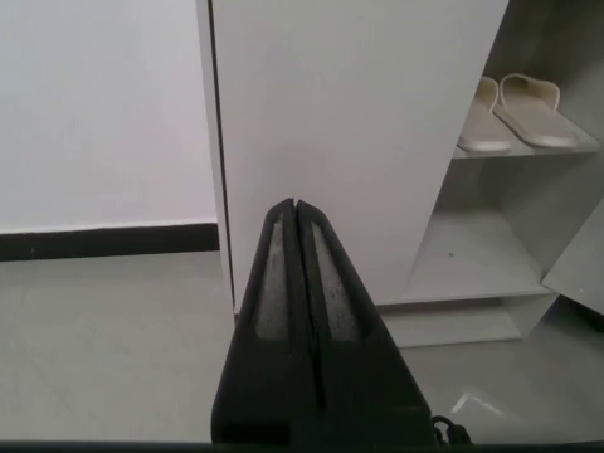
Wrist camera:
Estimate how far the spot at (164,35) lies from the spot at (217,33) in the physical scene.
About 32.3 cm.
camera to the spot at (193,57) distance pls
About 63.4 cm.
dist the spot at (193,57) to the spot at (444,409)?
About 71.4 cm.
how far away is the spot at (78,87) from the camera in this shot
About 63.4 cm.
Next, the distance between the spot at (394,315) and the spot at (78,87).
About 69.1 cm.
Estimate the distance from the camera to the spot at (444,409).
About 70.5 cm.
